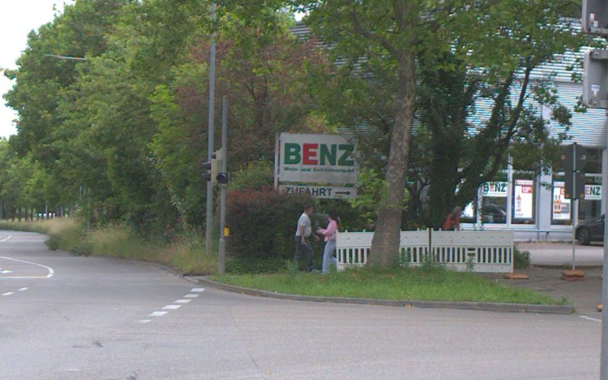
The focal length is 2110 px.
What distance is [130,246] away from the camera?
76.6 meters

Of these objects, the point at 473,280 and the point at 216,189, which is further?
the point at 216,189

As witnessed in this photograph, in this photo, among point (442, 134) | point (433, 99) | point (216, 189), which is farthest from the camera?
point (216, 189)

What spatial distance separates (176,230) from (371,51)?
28782 millimetres

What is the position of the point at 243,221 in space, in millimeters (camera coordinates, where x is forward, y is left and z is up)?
(52560, 1497, -785)

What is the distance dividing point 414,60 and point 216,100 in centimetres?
924

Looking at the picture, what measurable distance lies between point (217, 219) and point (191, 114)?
3.76 metres

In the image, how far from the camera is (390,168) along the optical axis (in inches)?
2045

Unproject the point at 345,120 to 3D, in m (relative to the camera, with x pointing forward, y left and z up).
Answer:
(52.54, -1.02, 1.71)

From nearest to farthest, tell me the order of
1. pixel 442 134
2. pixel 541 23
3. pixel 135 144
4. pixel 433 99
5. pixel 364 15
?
1. pixel 541 23
2. pixel 433 99
3. pixel 364 15
4. pixel 442 134
5. pixel 135 144

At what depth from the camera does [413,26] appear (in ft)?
165

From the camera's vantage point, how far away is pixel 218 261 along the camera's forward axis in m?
53.2

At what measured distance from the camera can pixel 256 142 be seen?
5718 cm

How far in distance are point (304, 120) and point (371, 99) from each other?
2.52 meters

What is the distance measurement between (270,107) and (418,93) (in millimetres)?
13272

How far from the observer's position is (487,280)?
4310 centimetres

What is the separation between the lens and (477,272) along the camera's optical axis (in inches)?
1765

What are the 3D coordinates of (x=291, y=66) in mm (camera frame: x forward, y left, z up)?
(50188, 301, 2901)

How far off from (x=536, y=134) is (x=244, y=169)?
772 centimetres

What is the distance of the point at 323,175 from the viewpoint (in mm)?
54312

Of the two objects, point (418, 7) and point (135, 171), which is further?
point (135, 171)

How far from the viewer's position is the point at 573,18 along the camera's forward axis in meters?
47.0

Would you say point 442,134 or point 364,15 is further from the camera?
point 442,134
